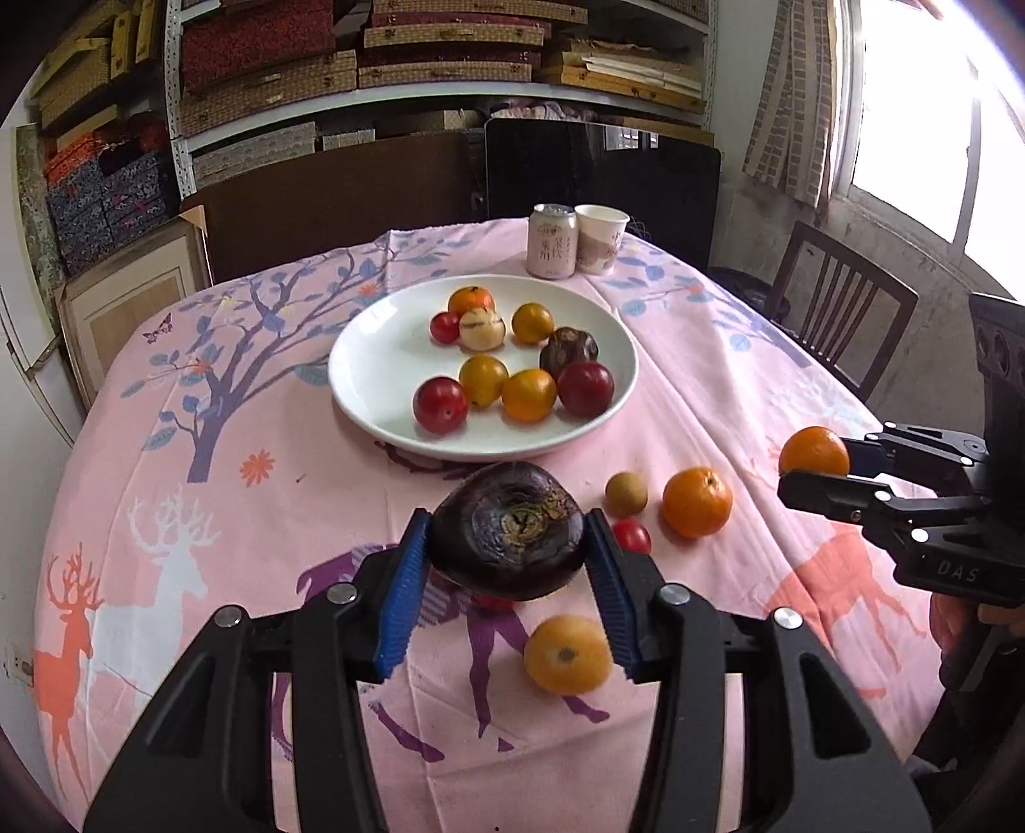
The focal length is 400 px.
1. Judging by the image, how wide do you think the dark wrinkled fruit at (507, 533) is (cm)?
4.4
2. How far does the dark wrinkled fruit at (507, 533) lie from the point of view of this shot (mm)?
106
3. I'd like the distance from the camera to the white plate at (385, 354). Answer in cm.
34.4
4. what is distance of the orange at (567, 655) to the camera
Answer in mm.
157
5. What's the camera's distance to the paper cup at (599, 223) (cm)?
44.2
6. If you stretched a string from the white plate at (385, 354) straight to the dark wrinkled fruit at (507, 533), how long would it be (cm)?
27.8
